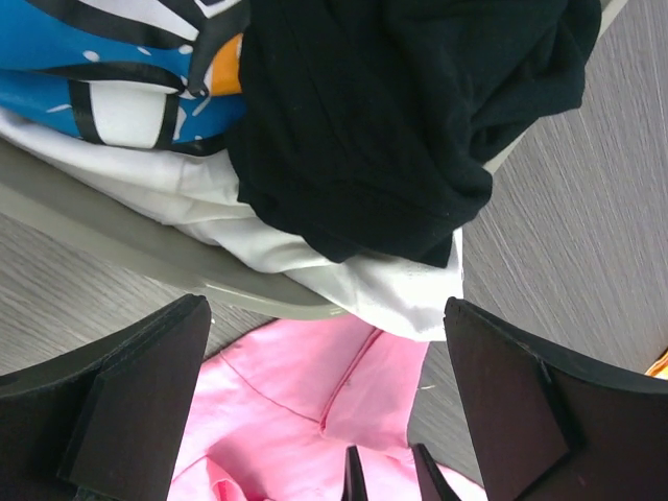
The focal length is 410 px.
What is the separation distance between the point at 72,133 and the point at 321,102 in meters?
0.08

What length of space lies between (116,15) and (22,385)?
0.330 ft

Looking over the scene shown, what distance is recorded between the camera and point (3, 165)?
0.13 metres

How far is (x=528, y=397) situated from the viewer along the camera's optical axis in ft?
0.28

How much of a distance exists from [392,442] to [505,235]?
192 mm

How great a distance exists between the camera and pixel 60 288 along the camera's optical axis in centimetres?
19.8

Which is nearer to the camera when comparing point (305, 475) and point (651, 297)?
point (305, 475)

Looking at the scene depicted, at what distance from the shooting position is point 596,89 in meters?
0.28

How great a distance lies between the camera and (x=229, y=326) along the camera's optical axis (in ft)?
0.80

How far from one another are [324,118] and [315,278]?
89 mm

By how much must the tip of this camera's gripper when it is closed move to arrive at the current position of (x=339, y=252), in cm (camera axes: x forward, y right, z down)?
(0.8, 0.5, -1.8)

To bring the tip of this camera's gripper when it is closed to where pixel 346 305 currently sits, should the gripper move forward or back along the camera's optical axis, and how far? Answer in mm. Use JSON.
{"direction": "forward", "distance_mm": 34}

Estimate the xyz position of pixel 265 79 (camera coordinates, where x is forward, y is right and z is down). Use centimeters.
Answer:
(11.4, -1.9, -4.8)

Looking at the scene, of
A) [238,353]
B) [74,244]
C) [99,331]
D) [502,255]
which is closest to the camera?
[74,244]

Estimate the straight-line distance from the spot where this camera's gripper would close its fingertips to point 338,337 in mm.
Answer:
134

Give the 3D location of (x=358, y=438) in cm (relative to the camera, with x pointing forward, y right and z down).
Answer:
(31.9, 1.8, 14.6)

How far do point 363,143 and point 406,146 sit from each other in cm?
1.3

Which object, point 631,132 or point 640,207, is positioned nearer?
point 631,132

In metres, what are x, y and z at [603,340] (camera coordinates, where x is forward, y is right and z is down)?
(0.424, 0.281, 0.092)

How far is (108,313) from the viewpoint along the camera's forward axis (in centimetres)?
21.2

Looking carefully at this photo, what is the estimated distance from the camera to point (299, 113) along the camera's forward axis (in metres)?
0.11

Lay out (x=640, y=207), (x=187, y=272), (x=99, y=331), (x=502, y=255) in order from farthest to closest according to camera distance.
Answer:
(x=640, y=207) → (x=502, y=255) → (x=99, y=331) → (x=187, y=272)

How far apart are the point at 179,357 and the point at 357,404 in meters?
0.21

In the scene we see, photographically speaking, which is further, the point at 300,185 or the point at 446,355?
the point at 446,355

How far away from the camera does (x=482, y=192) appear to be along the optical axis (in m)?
0.14

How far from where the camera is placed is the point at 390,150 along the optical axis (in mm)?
119

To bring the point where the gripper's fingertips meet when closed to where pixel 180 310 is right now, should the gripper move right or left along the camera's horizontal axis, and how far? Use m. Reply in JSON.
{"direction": "left", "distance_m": 0.043}
